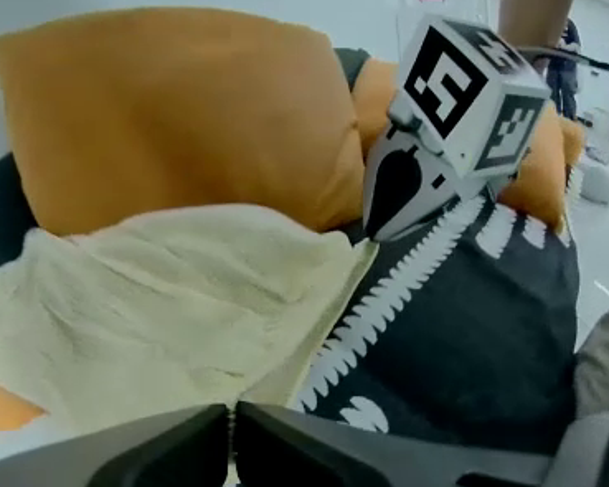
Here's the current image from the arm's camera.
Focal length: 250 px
How much distance separates the camera from the spot at 218,124?
0.269 m
How far away from the viewer does the spot at 439,126 sit?
0.172 m
How far back from the lens is the spot at 129,75?
0.198 m
Tell me the distance from the viewpoint to the spot at 287,169.
0.337 m
Is the spot at 279,118 farther from the camera than the spot at 55,189, or is it the other way around?
the spot at 279,118
What depth would a depth sensor at the camera report for the spot at 355,152?
0.424 m
